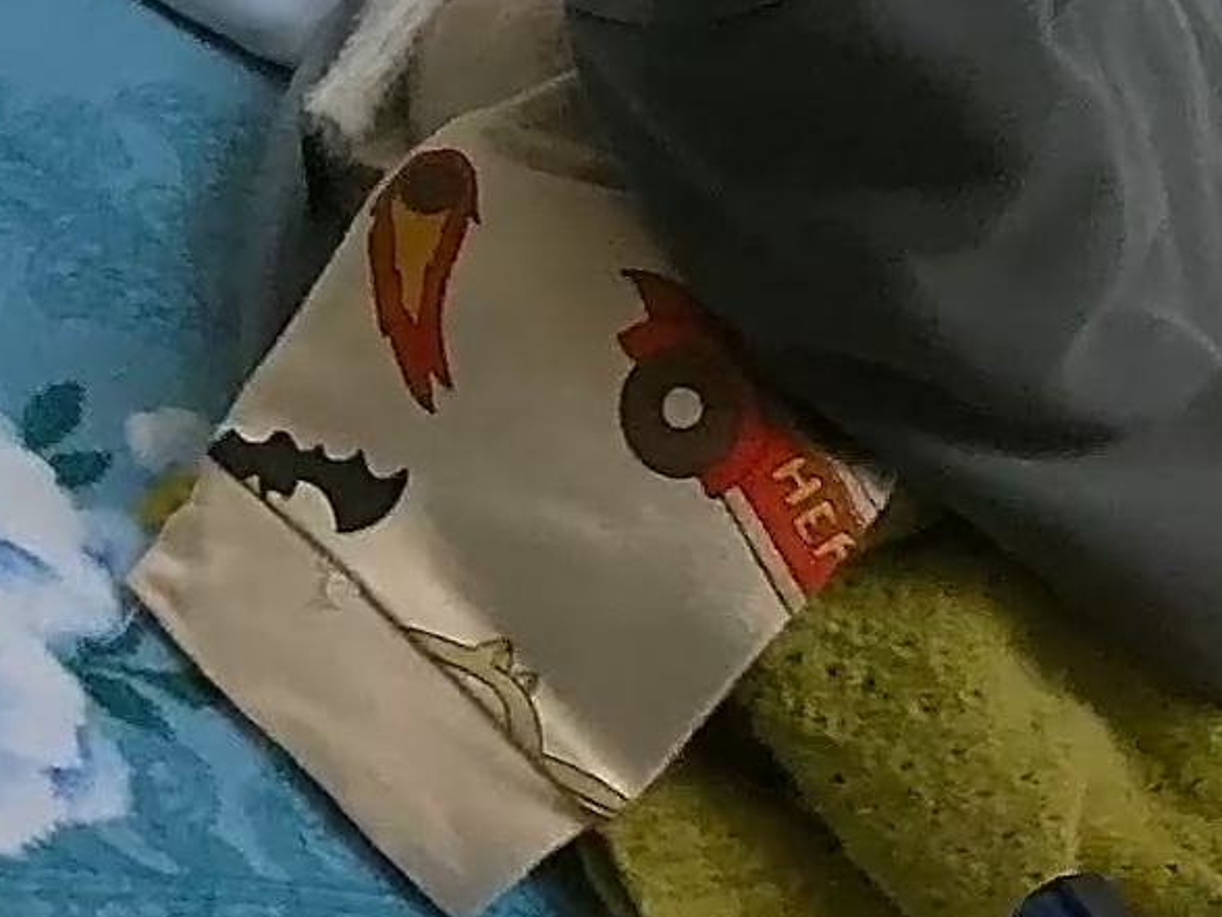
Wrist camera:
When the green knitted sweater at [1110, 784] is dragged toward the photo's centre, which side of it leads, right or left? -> Left
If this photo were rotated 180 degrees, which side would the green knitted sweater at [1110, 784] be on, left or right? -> Left
